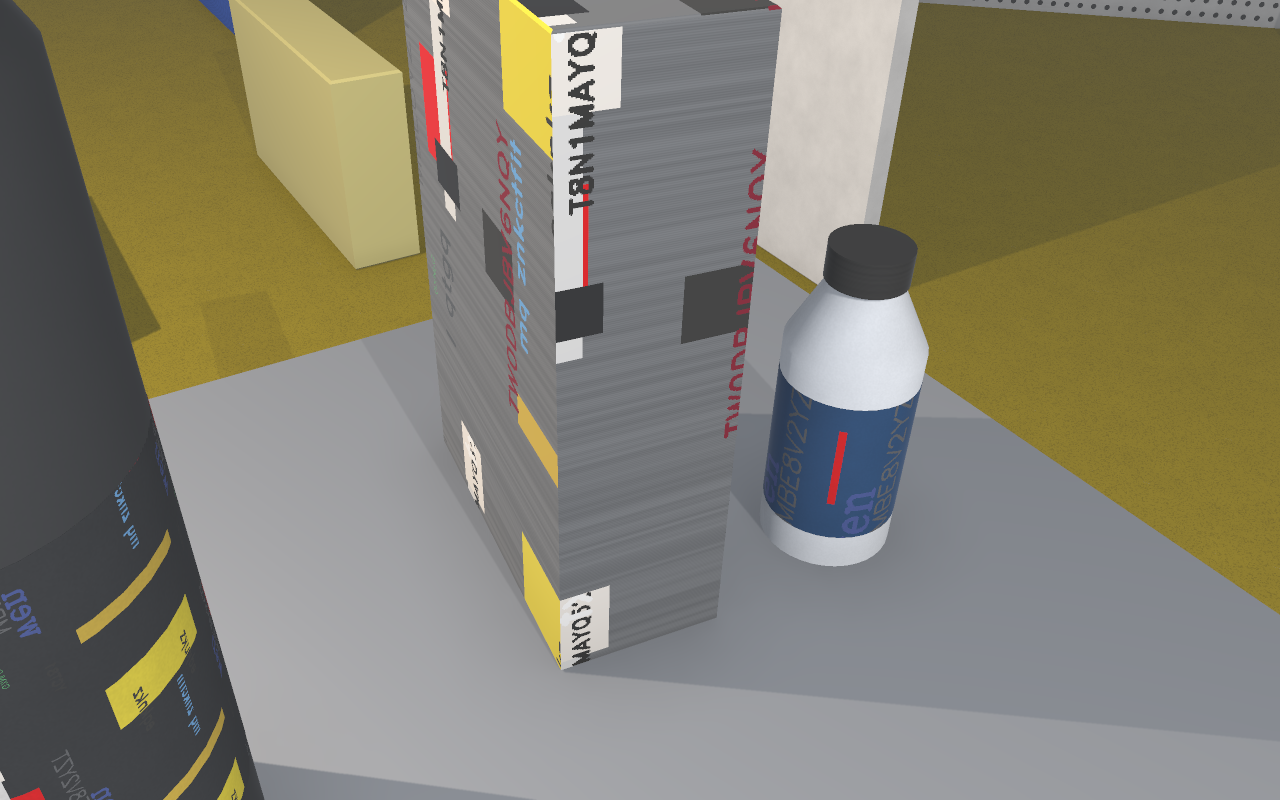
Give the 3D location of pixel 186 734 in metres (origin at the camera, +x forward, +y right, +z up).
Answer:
(0.247, -0.104, -0.077)

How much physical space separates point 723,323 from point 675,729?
5.37 inches

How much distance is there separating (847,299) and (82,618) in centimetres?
24.8

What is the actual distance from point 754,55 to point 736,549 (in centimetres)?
21.1

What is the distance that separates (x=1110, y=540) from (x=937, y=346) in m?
1.294

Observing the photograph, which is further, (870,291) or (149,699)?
(870,291)

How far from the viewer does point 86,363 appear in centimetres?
19.4

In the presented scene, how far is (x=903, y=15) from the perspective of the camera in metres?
1.501

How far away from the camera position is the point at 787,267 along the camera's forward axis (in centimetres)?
188.0

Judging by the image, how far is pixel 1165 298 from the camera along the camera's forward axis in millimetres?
1835

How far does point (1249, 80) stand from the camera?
2.762 metres

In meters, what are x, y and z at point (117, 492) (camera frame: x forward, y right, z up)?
(0.208, -0.101, -0.018)

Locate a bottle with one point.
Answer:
(845,401)

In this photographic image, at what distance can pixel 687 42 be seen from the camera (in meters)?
0.258

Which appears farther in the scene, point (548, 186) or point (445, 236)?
point (445, 236)

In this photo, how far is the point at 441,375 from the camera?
0.443 metres

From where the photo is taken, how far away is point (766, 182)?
73.29 inches

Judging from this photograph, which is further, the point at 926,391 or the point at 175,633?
the point at 926,391
